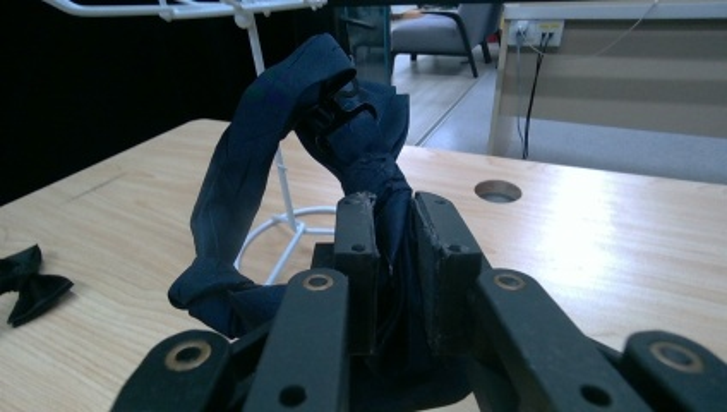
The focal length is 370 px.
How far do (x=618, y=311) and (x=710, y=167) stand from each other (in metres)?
1.87

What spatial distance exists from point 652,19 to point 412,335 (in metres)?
1.44

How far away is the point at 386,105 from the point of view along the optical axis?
0.435 ft

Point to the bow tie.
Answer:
[343, 129]

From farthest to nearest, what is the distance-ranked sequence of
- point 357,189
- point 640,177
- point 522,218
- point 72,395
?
point 640,177 > point 522,218 > point 72,395 > point 357,189

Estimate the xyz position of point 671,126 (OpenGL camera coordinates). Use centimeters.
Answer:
(102.6, 26.4, -122.9)

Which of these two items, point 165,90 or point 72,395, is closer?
point 72,395

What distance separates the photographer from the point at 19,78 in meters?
0.92

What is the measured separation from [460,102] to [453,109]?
0.448ft

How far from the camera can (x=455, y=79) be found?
299.0cm

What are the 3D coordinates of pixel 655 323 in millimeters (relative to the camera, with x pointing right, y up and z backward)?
(201, -81, -253)

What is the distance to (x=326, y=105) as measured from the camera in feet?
0.40

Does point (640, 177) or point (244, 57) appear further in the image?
point (244, 57)

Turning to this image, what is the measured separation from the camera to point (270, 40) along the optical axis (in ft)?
4.46

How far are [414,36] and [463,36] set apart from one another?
0.39m

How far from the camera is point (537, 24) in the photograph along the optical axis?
1216 mm

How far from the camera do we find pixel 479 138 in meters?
2.02

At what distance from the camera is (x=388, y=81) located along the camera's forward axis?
6.514 feet
